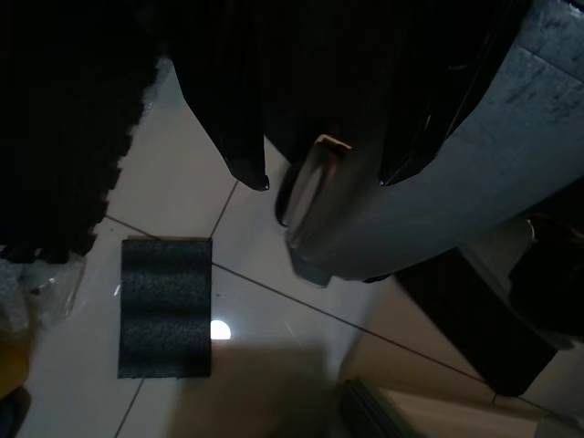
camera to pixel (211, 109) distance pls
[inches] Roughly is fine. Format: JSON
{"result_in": 3}
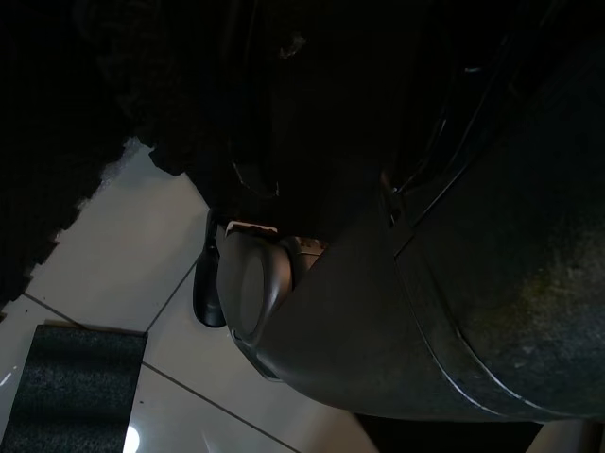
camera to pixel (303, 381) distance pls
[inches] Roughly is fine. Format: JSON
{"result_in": 9}
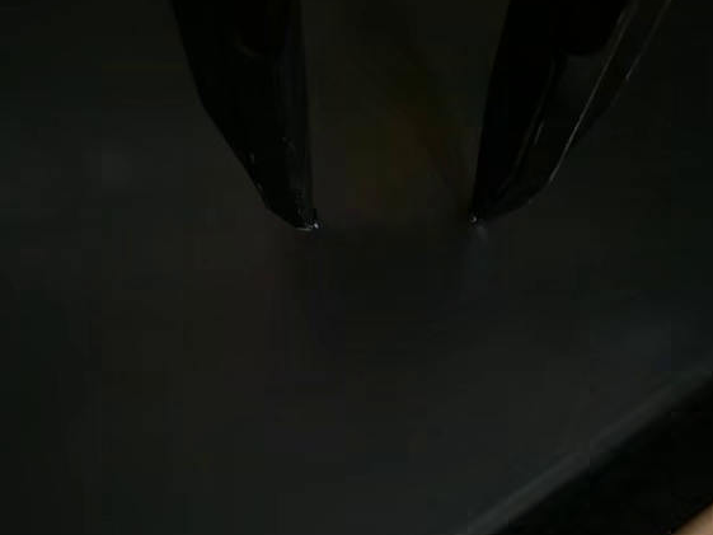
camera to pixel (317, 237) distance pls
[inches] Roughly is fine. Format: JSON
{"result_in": 4}
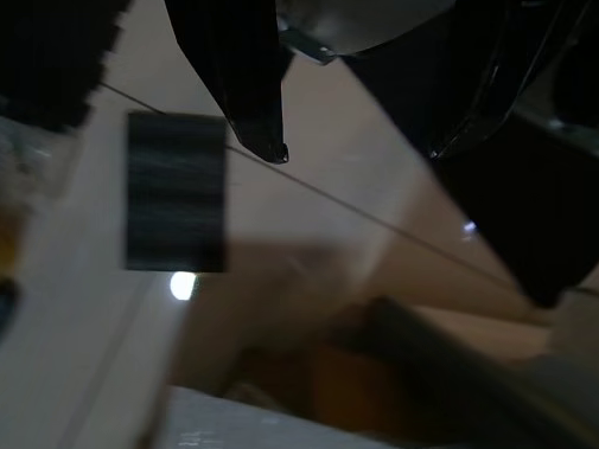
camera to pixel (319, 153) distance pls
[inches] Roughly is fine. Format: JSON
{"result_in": 27}
